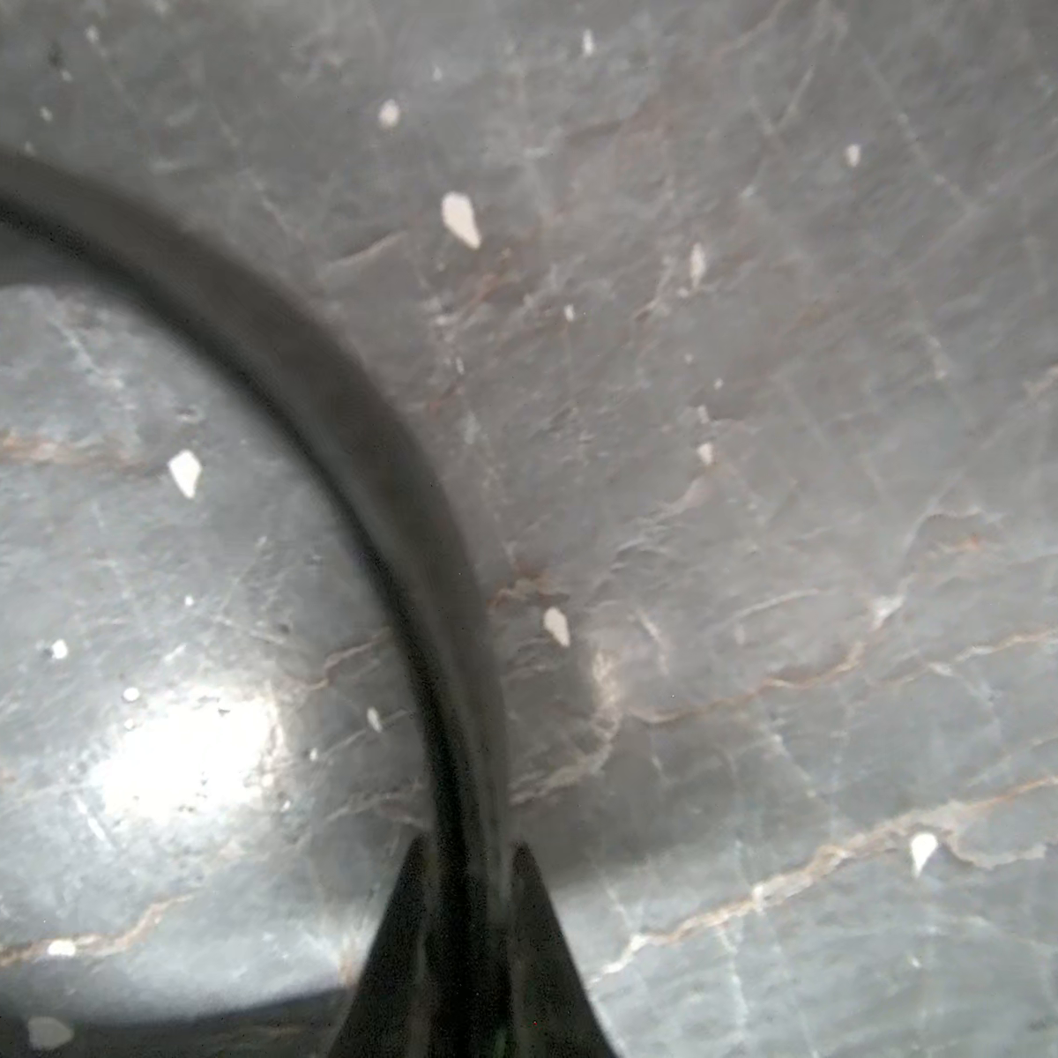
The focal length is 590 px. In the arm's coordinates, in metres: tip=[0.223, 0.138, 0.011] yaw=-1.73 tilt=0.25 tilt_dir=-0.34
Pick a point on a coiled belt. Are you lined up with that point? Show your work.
Coiled belt: pixel (385, 478)
Spot straight below the gripper: (487, 841)
Offset right in the image: about -0.015 m
Offset up in the image: about 0.058 m
Image right, in the arm's axes = (cos(yaw), sin(yaw)) = (cos(-1.73), sin(-1.73)) = (-0.159, -0.987)
Image up, in the arm's axes = (-sin(yaw), cos(yaw)) = (0.987, -0.159)
Move = offset right * image right + offset up * image up = -0.015 * (-0.159, -0.987) + 0.058 * (0.987, -0.159) = (0.060, 0.006) m
New position = tip + move = (0.223, 0.138) + (0.060, 0.006) = (0.283, 0.144) m
Distance to move = sqrt(0.060^2 + 0.006^2) = 0.060 m
Lined up (within 0.02 m)? 0.060 >= 0.02, so no
